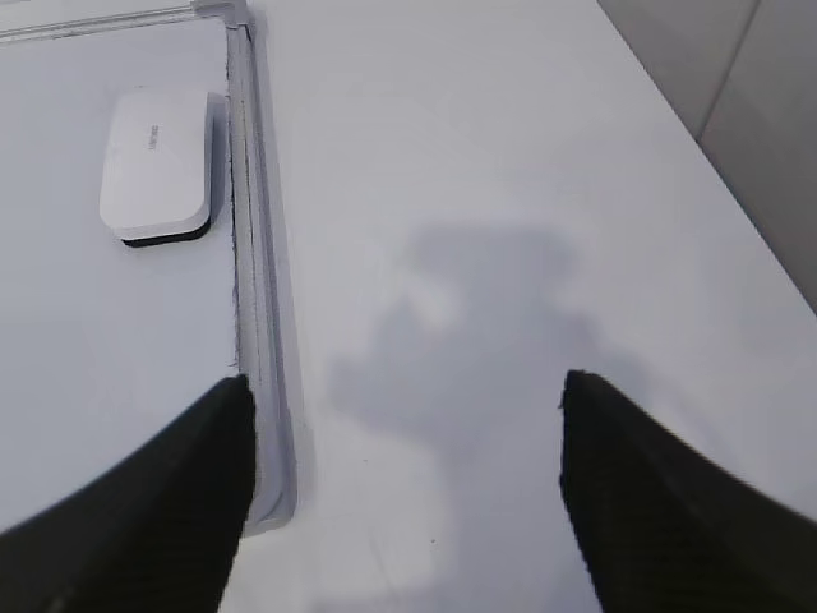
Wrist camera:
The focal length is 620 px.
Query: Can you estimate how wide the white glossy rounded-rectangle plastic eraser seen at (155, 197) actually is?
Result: 6.5 cm.
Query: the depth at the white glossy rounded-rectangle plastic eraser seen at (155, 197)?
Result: 38.0 cm.
